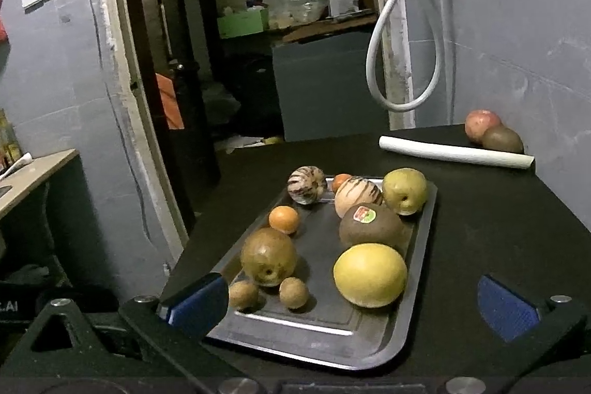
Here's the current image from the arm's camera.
<question>After a vertical flip of this frame, where would the red apple appear: right or left?</question>
<answer>right</answer>
<question>Under the rule 'ignore the red apple unless it is the farther of it and the large yellow round fruit at (370, 274) from the lens', is the red apple ignored?</question>
<answer>no</answer>
<question>If the red apple were nudged away from the picture's centre line, which way would it travel, left or right?</question>
<answer>right</answer>
<question>In image terms, which way, left or right, should the gripper shift to go from the brownish-green round pear over to the large yellow round fruit at (370, 274)?</question>
<answer>right</answer>
<question>Suppose someone rolled the large yellow round fruit at (370, 274) directly at the brownish-green round pear. Would it head toward the right or left of the photo?</question>
<answer>left</answer>
<question>If the only one of the red apple and the large yellow round fruit at (370, 274) left unmoved is the one nearest the lens, is the red apple left unmoved?</question>
<answer>no</answer>
